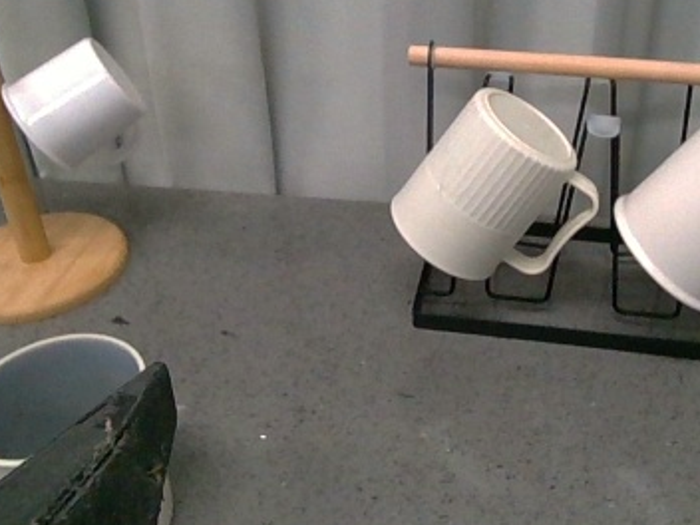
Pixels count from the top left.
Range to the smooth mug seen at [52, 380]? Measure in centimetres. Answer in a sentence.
The smooth mug seen at [52, 380] appears at a camera distance of 39.3 cm.

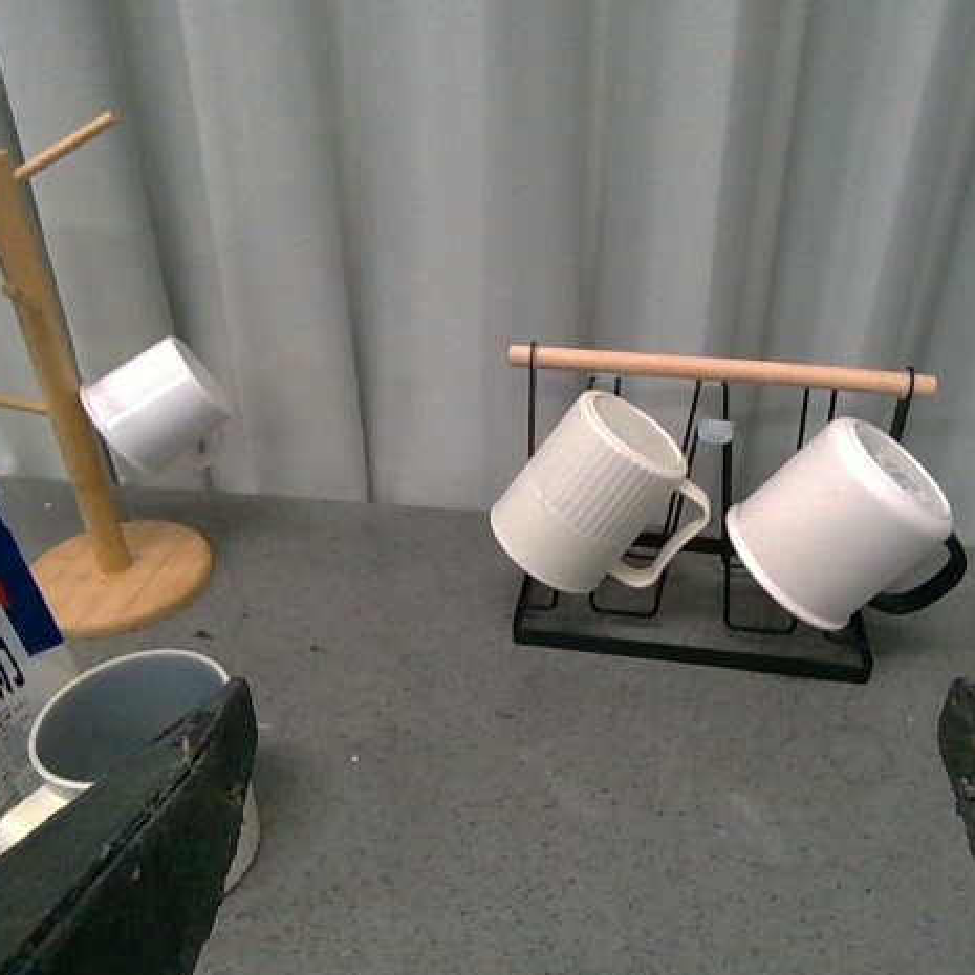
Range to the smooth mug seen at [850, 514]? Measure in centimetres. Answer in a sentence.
The smooth mug seen at [850, 514] appears at a camera distance of 43.2 cm.

